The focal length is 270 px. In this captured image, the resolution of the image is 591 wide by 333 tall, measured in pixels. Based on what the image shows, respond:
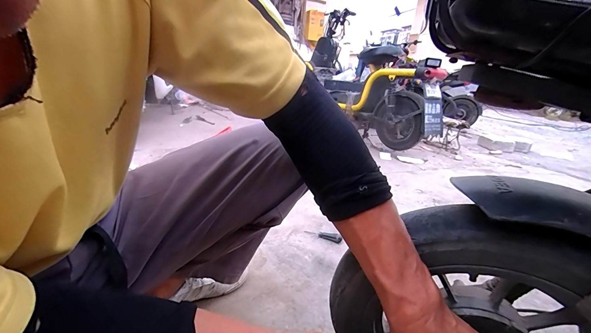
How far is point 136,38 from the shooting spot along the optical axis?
0.759 ft

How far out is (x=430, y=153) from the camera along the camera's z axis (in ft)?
6.821

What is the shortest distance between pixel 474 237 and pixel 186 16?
35.3 centimetres

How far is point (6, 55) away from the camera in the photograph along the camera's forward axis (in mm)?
157

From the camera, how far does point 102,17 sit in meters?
0.199

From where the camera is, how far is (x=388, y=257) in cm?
27.4

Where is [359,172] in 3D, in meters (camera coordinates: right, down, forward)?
(0.069, 0.006, 0.288)

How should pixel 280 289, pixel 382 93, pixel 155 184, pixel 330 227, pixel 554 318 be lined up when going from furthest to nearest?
pixel 382 93 → pixel 330 227 → pixel 280 289 → pixel 155 184 → pixel 554 318

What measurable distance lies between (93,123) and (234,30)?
14.6cm

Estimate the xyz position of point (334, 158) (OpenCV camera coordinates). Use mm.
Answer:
(44, -9, 300)

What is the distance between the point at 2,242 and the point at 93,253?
0.174 m

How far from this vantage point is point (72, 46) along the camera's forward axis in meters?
0.186

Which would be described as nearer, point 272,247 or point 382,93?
point 272,247

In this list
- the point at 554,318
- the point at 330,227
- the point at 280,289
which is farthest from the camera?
the point at 330,227

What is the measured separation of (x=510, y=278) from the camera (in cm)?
28.7

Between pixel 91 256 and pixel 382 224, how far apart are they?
0.356 metres

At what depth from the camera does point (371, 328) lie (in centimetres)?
38.5

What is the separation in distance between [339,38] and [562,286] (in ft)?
7.455

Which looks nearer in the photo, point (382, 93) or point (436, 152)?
point (382, 93)

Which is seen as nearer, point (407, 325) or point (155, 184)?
point (407, 325)

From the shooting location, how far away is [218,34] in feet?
0.803

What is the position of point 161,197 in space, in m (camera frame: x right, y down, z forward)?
(-0.198, 0.046, 0.395)

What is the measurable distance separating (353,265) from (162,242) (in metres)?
0.263
